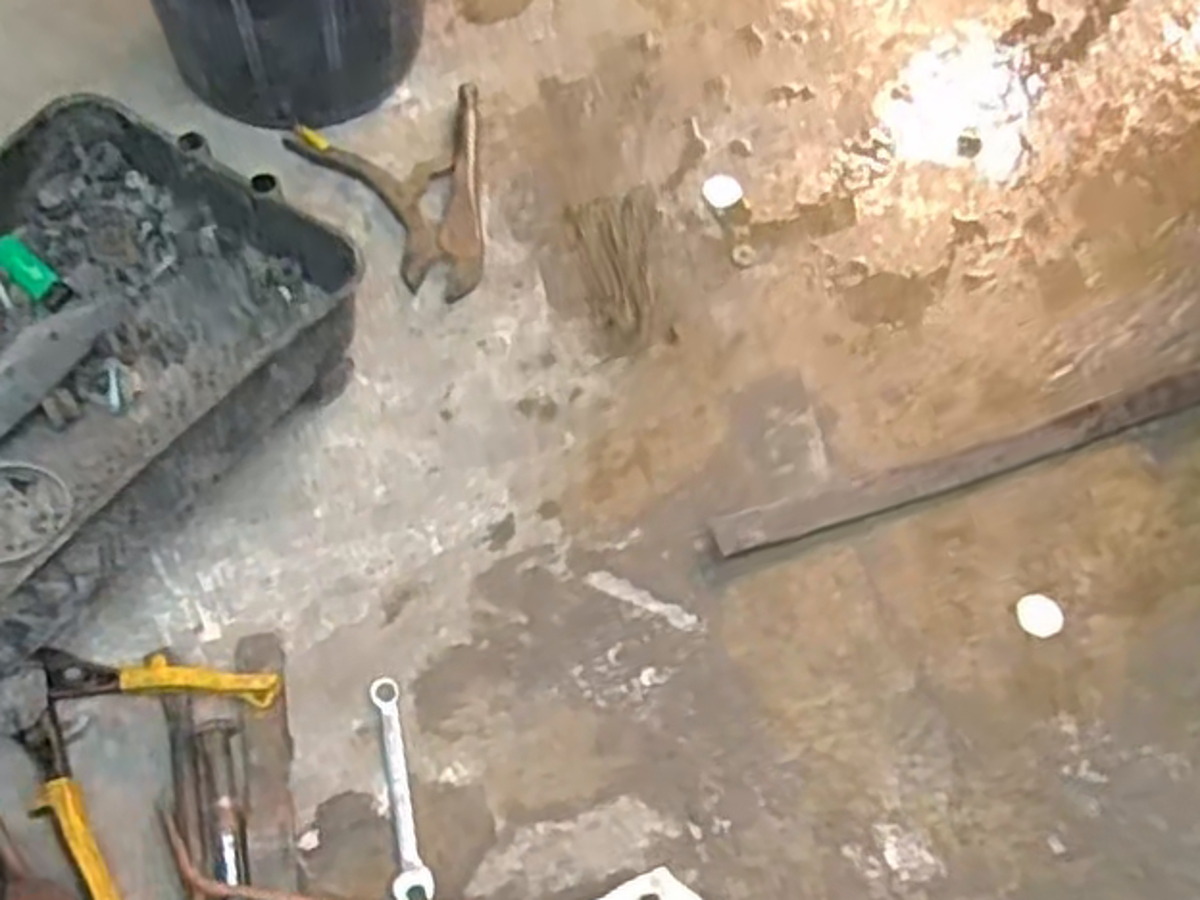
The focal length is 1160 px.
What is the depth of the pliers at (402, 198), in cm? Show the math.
Edges: (461, 84), (460, 300)
Actual size parallel to the image plane ≈ 17.9 cm
Apparent size = √((461 − 460)² + (300 − 84)²) = 216 px
Distance from the camera = focal length × actual size / apparent size = 1160 × 17.9 / 216 = 96.1 cm
